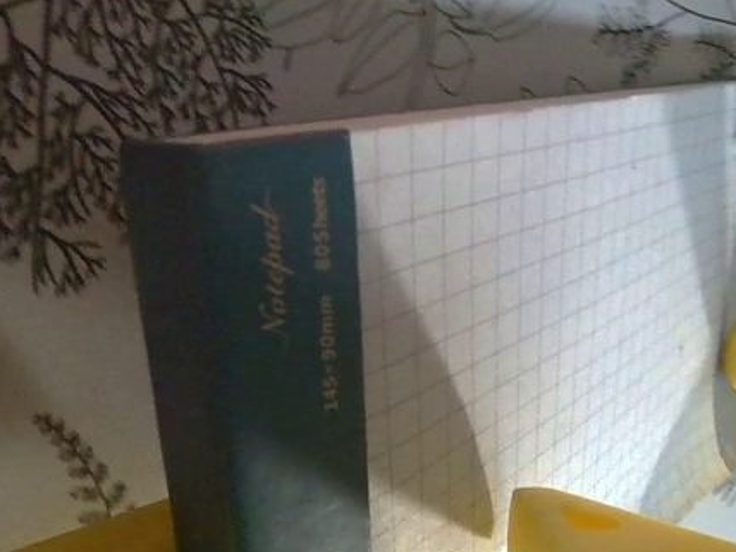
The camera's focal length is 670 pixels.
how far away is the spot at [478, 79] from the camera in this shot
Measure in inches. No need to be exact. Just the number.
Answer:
4
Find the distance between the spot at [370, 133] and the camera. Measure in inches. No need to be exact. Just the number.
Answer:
3
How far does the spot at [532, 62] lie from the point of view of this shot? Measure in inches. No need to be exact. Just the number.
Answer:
5
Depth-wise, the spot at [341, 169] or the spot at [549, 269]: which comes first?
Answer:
spot at [341, 169]
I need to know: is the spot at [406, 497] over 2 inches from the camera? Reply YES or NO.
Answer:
YES
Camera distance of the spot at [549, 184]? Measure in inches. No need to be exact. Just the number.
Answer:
4
